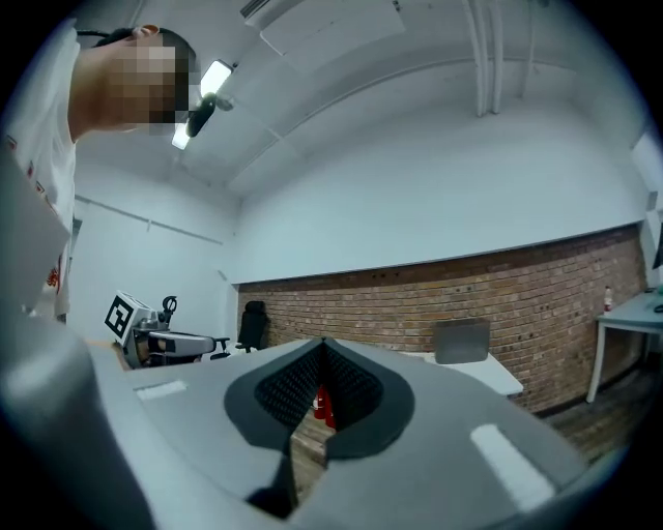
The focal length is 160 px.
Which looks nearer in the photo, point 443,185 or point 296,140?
point 443,185

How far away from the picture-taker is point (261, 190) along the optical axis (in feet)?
8.248

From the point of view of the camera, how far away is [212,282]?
2262 mm

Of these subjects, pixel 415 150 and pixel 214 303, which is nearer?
pixel 415 150

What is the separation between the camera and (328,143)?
1.800 m

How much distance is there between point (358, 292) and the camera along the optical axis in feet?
4.501

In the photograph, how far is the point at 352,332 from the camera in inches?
51.83

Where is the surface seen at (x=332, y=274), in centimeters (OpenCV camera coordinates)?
(4.5, 13.1, 156.4)

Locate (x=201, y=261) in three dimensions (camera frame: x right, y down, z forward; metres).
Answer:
(-2.043, -0.007, 2.137)

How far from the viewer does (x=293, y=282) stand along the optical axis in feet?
5.986

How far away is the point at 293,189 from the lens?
1981 millimetres

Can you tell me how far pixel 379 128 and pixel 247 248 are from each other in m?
2.477

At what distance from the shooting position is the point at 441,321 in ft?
3.159

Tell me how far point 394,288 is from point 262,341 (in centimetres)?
183.7

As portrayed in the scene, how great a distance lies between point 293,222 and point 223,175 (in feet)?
6.015

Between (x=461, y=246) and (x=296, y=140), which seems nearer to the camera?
(x=461, y=246)

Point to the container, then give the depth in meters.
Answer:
(463,341), 0.690 meters

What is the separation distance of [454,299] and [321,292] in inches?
46.38
